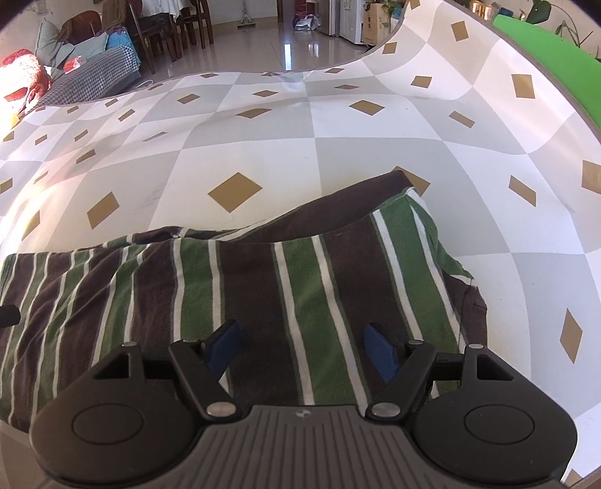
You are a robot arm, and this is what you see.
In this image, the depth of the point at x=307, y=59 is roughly 168.4 centimetres.
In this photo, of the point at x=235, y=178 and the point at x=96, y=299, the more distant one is the point at x=235, y=178.
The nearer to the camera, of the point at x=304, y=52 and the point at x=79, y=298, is the point at x=79, y=298.
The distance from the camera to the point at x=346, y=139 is 32.0 centimetres.
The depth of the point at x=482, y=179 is 27.4 centimetres.
